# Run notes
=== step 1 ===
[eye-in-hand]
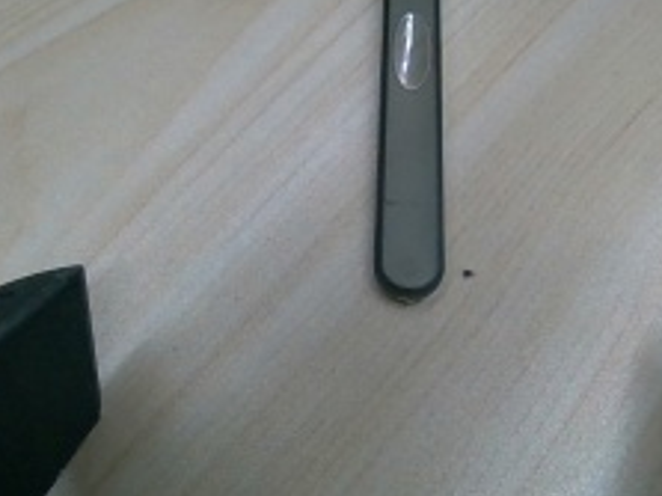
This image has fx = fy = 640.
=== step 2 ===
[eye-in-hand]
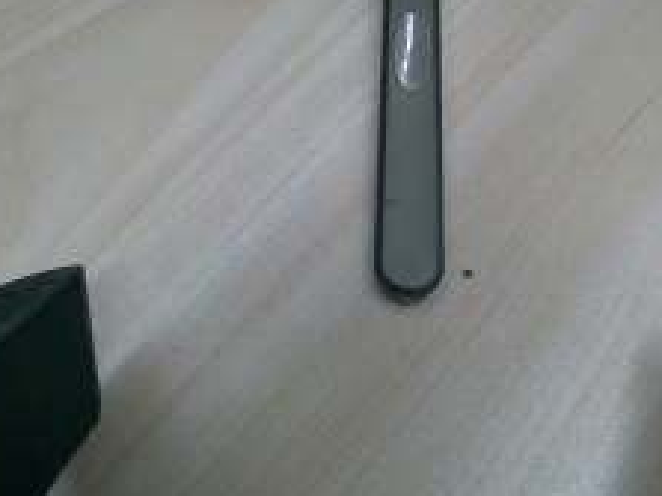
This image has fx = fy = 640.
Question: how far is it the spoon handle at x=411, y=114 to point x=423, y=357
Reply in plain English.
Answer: Around 1.8in.

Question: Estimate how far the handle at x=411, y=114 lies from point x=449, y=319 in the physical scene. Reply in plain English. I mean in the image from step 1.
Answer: 1.5in

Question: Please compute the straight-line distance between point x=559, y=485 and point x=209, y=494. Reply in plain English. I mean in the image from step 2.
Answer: roughly 2.0in

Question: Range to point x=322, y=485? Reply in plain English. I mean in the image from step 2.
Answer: Roughly 3.7in from the viewpoint.

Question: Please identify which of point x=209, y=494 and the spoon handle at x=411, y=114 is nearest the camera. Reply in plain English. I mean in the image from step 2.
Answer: Point x=209, y=494, by the look of it.

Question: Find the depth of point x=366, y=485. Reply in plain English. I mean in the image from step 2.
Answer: The depth is 3.7in.

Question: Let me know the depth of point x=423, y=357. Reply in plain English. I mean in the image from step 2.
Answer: Estimated at 4.0in.

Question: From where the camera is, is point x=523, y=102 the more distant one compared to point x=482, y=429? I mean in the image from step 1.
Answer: Yes.

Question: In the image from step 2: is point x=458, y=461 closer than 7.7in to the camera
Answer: Yes.

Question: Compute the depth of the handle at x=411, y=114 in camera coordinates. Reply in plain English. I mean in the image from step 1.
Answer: I'd say 4.6in.

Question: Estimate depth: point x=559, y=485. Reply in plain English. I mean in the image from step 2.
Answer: Maybe 3.7in.

